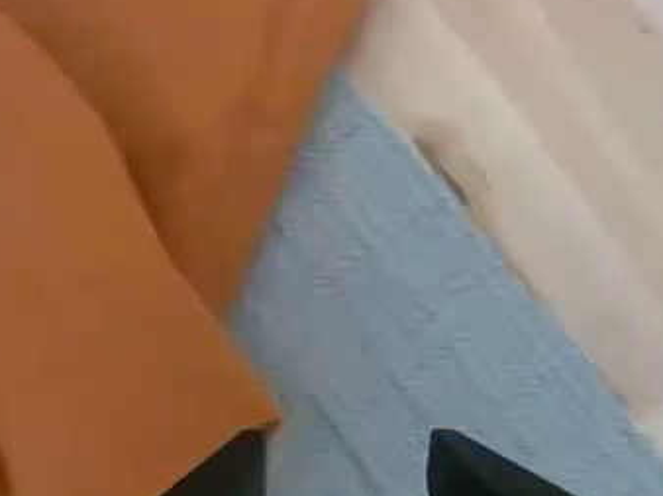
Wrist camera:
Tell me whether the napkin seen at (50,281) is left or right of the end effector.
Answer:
Left!
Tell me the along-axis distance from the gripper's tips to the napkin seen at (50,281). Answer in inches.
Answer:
Estimated 2.5 in.
